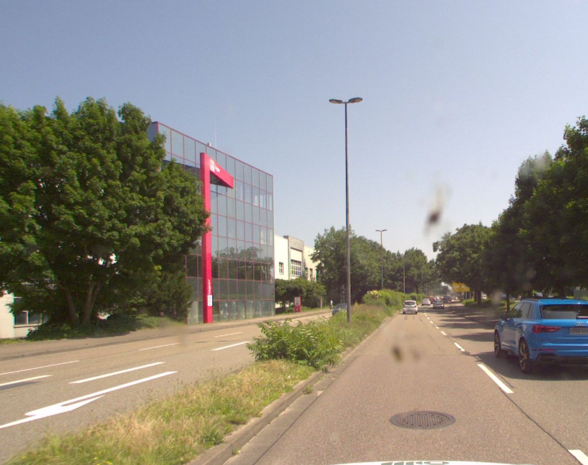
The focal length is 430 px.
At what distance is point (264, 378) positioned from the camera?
22.4 feet

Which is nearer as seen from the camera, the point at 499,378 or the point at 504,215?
the point at 499,378

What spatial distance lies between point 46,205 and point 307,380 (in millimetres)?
20388

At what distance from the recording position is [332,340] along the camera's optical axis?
11.1 metres

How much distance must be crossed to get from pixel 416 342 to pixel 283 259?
64.8 meters

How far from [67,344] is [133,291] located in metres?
13.2

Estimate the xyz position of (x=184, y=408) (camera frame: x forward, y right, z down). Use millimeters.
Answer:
(5484, -1287, 2128)

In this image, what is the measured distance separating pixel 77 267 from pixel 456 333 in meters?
20.1

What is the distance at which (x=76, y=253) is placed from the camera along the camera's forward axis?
25.8m

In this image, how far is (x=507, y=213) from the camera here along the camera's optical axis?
26337 mm

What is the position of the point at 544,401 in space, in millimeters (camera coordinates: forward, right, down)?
(5342, 3634, 2414)

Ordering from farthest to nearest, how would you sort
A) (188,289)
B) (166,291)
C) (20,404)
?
(188,289) > (166,291) > (20,404)

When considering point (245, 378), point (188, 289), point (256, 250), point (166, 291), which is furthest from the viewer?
point (256, 250)

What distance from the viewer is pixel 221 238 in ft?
164

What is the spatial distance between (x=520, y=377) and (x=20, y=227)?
21740mm

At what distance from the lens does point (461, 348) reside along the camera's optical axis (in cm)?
1291

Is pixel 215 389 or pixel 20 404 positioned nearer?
pixel 215 389

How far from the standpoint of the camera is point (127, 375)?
36.0 ft

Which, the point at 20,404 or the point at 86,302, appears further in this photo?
the point at 86,302

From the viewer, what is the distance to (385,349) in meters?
13.4

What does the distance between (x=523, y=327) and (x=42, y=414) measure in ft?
27.5

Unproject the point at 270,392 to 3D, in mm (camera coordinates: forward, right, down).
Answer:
(6384, -324, 2341)

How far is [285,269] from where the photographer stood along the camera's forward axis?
80.6 meters
